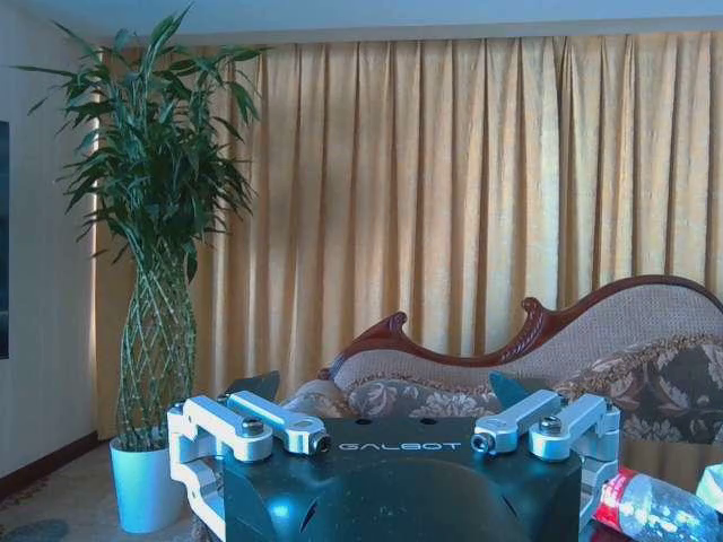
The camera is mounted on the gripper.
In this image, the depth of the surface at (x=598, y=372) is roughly 1.62 meters.
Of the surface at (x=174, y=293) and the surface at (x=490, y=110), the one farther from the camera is the surface at (x=490, y=110).
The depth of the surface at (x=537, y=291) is 2.36 meters.
